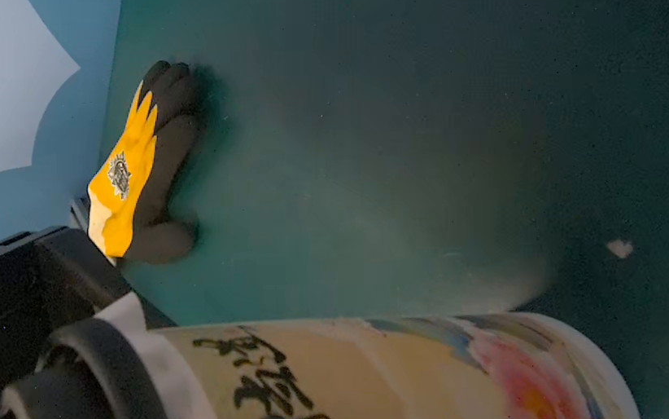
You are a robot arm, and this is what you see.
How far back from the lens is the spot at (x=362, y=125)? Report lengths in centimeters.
Somewhere near 28.2 cm.

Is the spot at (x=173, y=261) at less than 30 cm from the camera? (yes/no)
no

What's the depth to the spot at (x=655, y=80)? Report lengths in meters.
About 0.200 m.

